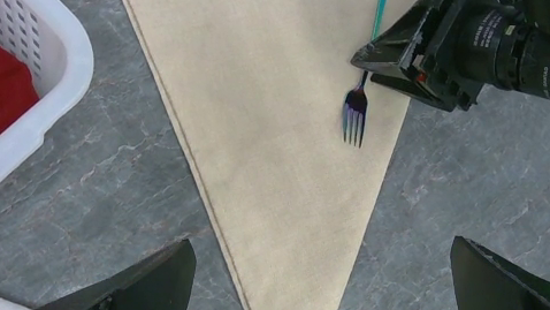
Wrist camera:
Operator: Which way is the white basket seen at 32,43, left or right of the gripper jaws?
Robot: Left
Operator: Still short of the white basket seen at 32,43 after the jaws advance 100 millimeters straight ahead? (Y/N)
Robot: Y
